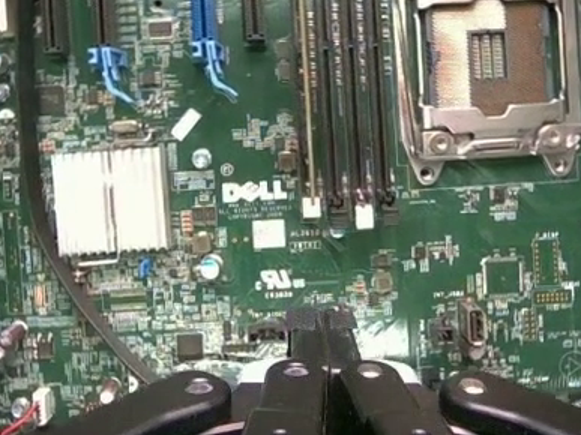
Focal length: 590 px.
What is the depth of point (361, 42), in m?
0.244
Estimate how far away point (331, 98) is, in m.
0.242
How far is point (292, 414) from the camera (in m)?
0.091
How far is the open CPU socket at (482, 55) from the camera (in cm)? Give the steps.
Actual span ≈ 7.7 cm
Edges: (397, 61), (578, 50)
Span in the image = √((578 - 397)² + (61 - 50)²) = 181 px
Distance = focal length × actual span / span in the image = 590 × 7.7 / 181 = 25.1 cm
